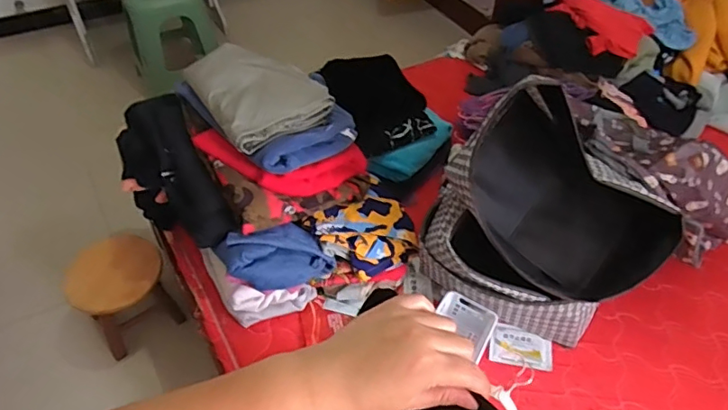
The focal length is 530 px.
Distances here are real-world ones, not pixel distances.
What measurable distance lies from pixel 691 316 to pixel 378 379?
1132 millimetres

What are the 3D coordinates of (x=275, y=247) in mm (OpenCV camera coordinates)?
(-190, 91, 1157)

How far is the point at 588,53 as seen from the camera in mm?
1608

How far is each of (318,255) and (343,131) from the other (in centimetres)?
28.3

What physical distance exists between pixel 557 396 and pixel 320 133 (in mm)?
748

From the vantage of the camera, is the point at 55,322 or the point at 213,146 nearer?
the point at 213,146

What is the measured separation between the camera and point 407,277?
4.162 feet

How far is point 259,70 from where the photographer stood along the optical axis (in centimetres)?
124.3

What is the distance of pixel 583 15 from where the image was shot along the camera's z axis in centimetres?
164.1

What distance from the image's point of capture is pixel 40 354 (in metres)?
1.631

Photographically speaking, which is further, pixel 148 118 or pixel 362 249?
pixel 148 118

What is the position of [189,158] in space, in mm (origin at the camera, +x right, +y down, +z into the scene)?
(-392, -106, 1224)

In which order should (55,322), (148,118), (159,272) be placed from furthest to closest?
(55,322)
(159,272)
(148,118)

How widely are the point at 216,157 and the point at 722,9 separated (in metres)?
1.652

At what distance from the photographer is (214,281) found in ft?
4.146

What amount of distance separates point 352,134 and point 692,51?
1.261 m

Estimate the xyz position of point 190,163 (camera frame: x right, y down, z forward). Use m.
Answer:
(-0.389, -0.094, 1.222)

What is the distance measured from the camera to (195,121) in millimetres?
1237

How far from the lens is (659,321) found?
119.7cm

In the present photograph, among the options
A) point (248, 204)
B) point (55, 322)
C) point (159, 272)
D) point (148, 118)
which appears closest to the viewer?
point (248, 204)

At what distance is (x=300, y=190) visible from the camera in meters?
1.177

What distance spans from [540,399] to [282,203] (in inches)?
26.60

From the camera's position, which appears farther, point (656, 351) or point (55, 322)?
point (55, 322)
